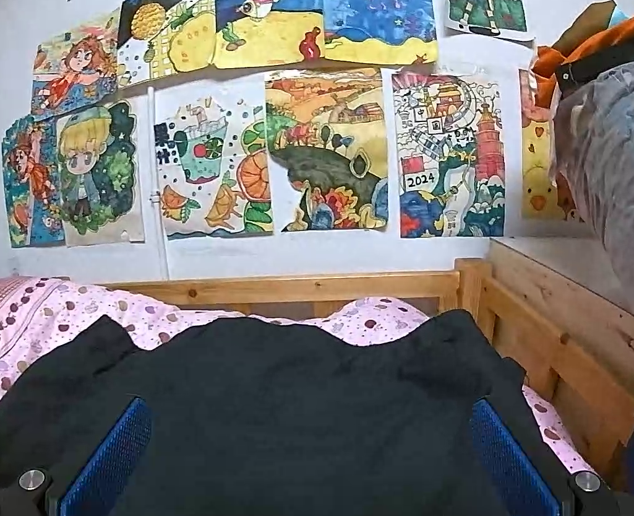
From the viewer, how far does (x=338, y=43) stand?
73.9 cm

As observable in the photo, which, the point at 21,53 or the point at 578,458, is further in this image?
the point at 21,53

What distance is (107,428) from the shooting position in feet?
0.28

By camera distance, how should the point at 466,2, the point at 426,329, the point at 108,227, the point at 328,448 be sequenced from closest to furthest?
the point at 328,448
the point at 426,329
the point at 466,2
the point at 108,227

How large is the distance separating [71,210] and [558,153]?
3.414 feet

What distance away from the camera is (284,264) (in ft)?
2.80

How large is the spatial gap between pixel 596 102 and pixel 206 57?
2.476 feet

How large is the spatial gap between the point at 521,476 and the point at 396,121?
797mm

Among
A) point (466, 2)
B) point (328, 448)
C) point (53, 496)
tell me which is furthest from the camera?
point (466, 2)

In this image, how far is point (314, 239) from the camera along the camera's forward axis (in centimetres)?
84.1

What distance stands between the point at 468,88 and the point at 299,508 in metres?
0.85

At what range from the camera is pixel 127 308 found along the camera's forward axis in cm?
57.6

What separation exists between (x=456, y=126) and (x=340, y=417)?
724 mm

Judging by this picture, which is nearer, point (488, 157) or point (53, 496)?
point (53, 496)

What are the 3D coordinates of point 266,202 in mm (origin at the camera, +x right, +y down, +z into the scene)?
(-110, -123, 829)

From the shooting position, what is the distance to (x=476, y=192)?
80.2 cm

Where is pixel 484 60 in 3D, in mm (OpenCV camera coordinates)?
(382, -459, 733)

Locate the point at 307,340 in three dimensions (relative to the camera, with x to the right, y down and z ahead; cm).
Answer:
(-0.8, 7.4, 33.9)

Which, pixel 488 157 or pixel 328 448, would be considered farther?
pixel 488 157

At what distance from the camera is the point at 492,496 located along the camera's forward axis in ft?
0.56

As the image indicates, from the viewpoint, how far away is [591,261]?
57.5 centimetres

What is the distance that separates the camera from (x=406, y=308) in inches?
24.30

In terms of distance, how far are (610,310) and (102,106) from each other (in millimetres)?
1082
